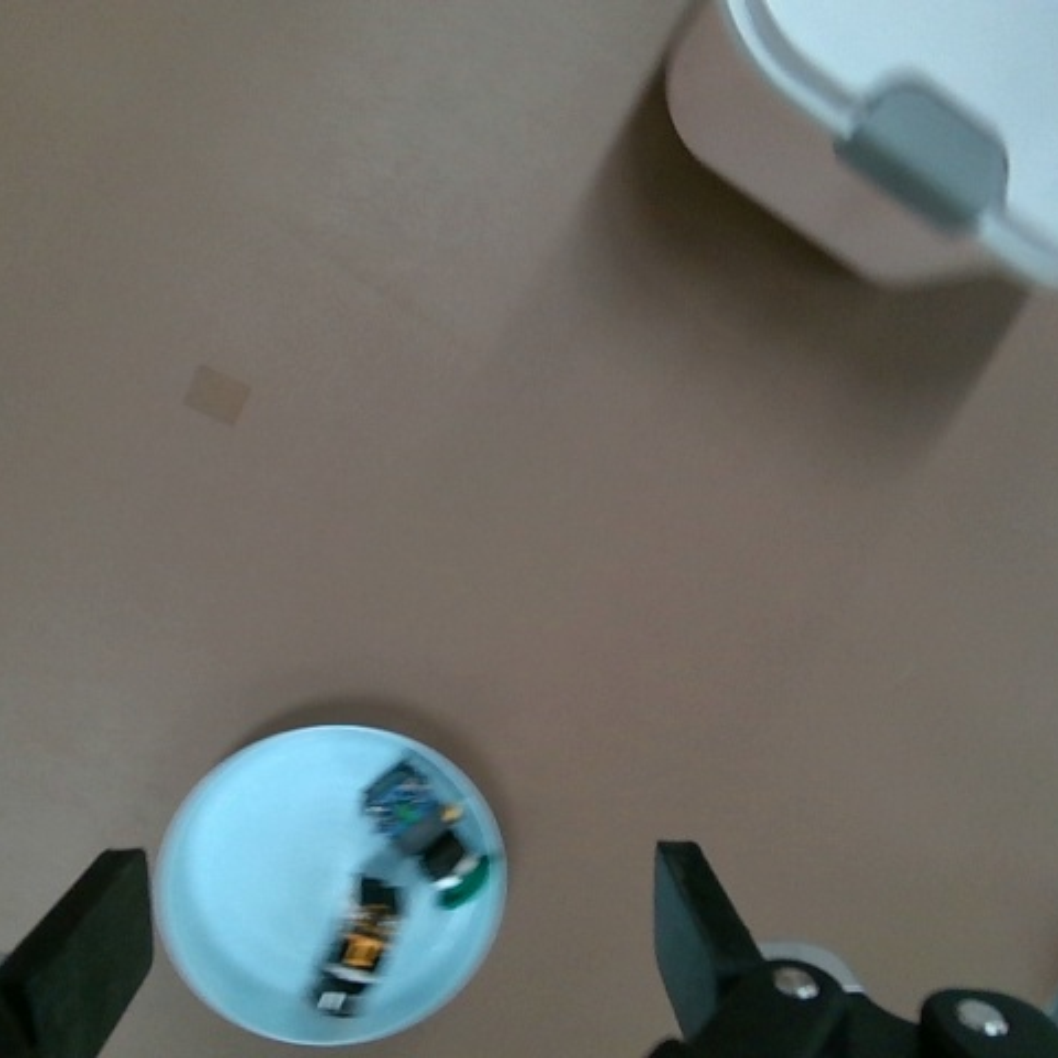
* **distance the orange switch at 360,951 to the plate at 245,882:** 7.5 centimetres
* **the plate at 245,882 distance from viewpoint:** 47.4 centimetres
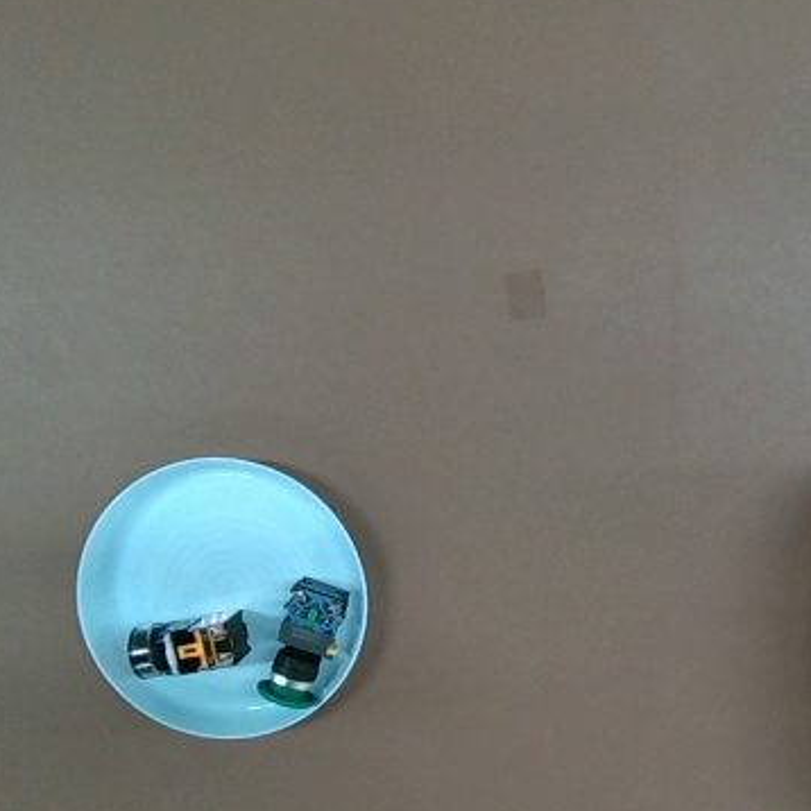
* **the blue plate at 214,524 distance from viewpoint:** 56.6 centimetres
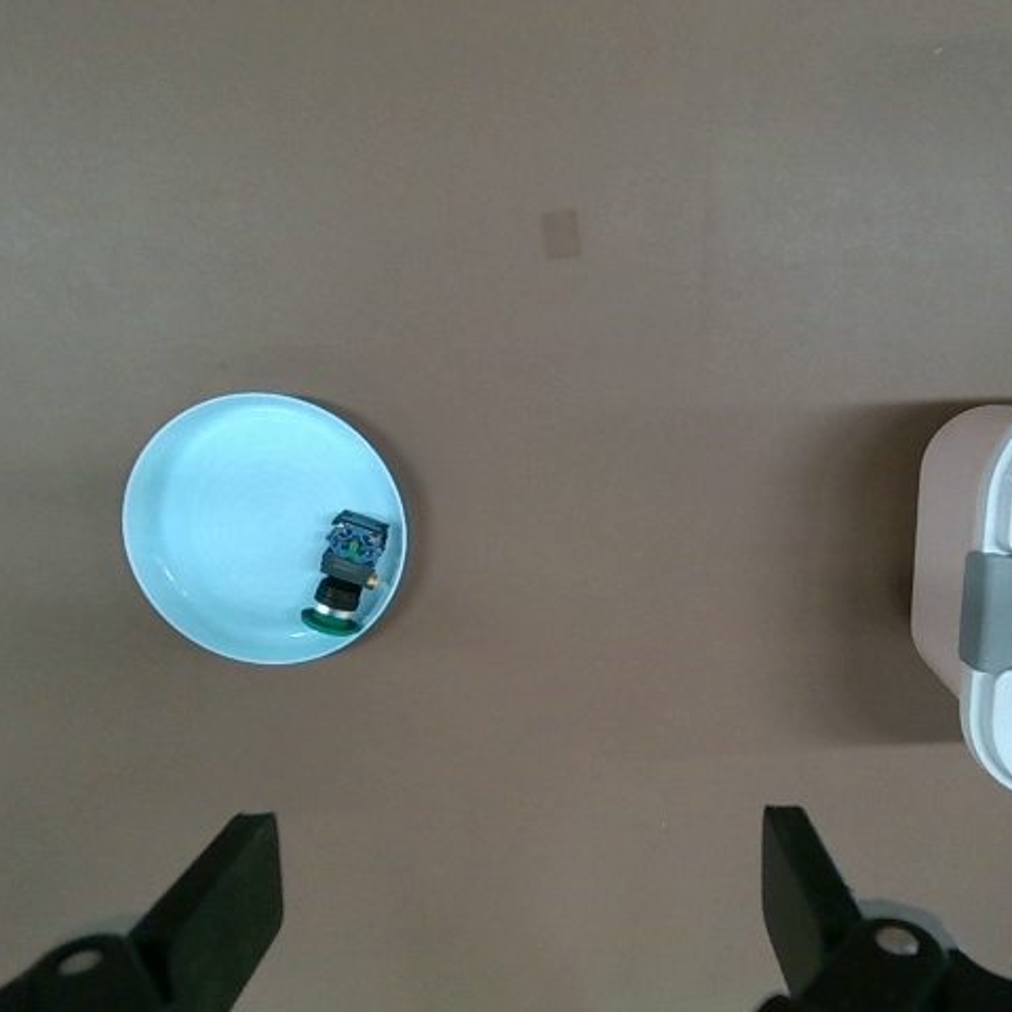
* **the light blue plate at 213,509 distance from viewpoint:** 54.7 centimetres
